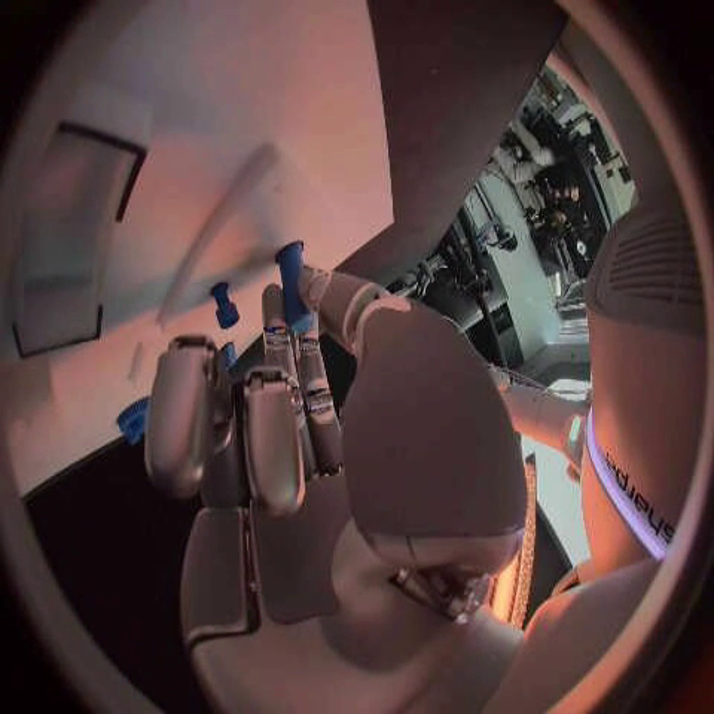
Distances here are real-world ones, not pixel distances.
Going straight from pixel (406,201) to pixel (188,326) covers 214 mm.
The image puts pixel (406,201) at a depth of 177 mm.
The image puts pixel (188,326) at a depth of 113 mm.
From the lens, pixel (210,259) is about 82 mm away.
From where the picture was taken, pixel (191,234) is about 64 mm away.
Judging by eye, pixel (351,192) is 118 mm from the camera.
Out of pixel (278,167) and pixel (446,168), the one further from the camera is pixel (446,168).
